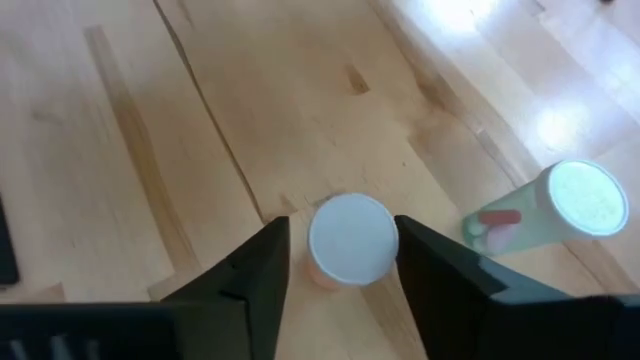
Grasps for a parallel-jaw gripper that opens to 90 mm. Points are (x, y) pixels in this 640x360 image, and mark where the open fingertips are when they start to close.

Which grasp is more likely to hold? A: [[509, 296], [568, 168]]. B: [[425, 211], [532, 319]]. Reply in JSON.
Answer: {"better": "A", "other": "misses"}

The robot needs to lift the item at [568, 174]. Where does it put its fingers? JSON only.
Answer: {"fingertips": [[496, 164], [559, 277]]}

